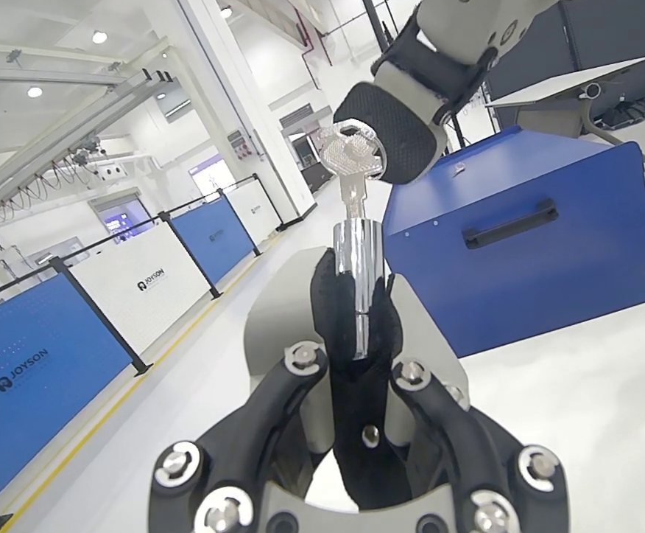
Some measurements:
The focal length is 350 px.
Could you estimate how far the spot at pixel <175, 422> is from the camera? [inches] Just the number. 84.0
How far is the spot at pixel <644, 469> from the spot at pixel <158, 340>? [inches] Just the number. 154.4
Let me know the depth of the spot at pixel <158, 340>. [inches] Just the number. 143.5
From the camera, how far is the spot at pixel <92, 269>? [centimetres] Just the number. 322.6
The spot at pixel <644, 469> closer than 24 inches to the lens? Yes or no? Yes.
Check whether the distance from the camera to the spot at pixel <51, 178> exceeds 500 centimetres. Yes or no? Yes.
